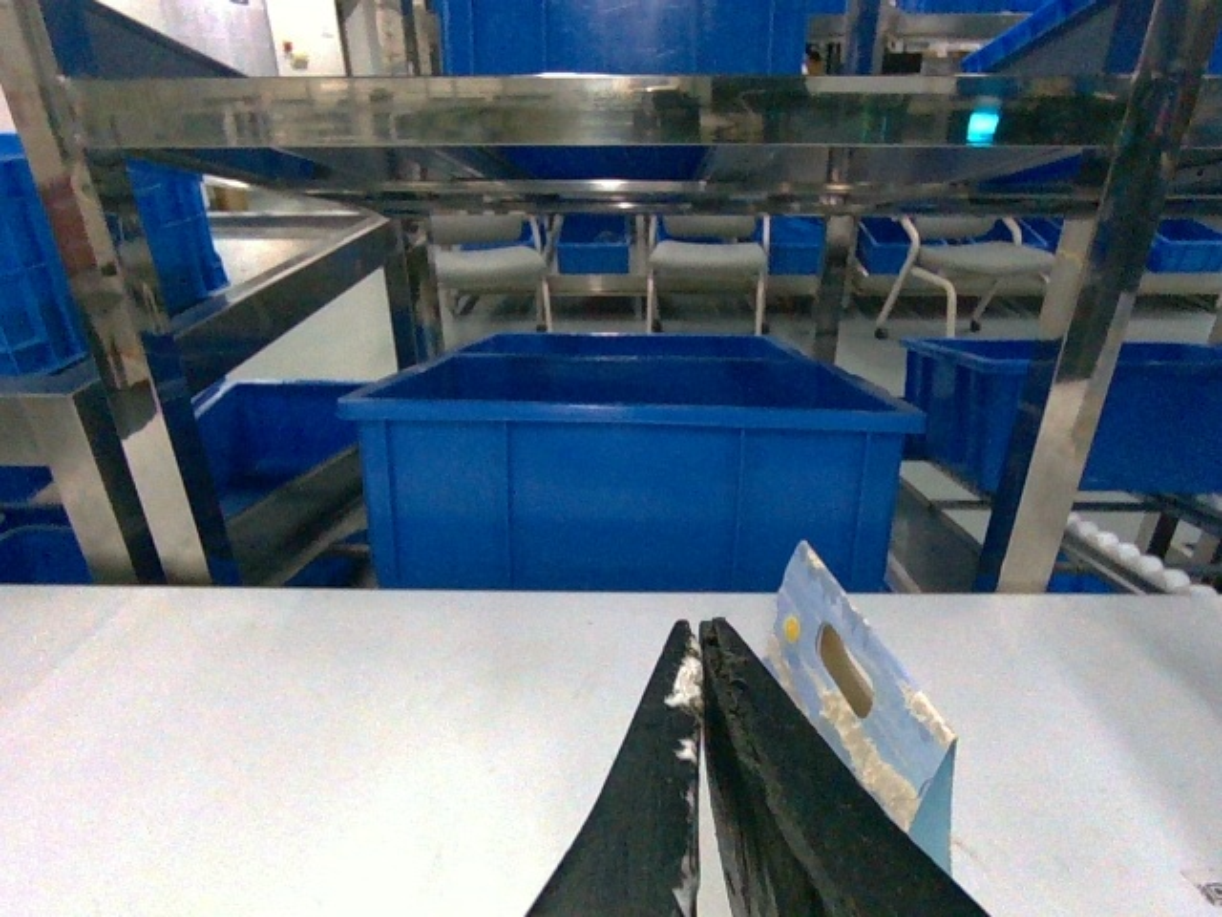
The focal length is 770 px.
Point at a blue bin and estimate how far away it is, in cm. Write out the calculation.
Position in the image: (524, 472)
Edge pixels: (365, 468), (895, 473)
Size in pixels = √((895 - 365)² + (473 - 468)²) = 530 px
Real size ≈ 43.6 cm
Depth = focal length · real size / size in pixels = 770 · 43.6 / 530 = 63.3 cm
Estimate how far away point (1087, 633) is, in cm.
54.2
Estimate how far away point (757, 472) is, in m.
0.626
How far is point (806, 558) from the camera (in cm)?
34.4
